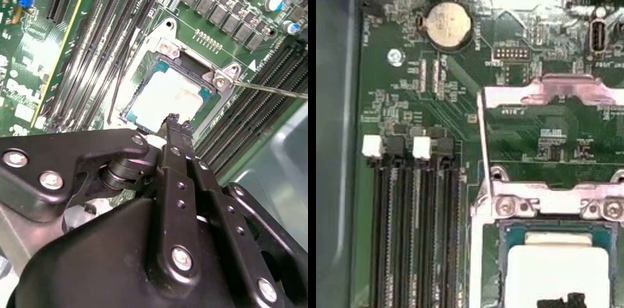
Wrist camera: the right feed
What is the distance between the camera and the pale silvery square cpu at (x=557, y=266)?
20.2 cm.

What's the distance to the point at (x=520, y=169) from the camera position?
21.2 cm.

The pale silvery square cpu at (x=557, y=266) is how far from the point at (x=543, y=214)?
2.2 cm.

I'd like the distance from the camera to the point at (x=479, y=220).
21.2 cm.

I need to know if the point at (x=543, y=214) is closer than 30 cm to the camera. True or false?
True.

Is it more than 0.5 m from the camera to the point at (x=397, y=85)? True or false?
False.

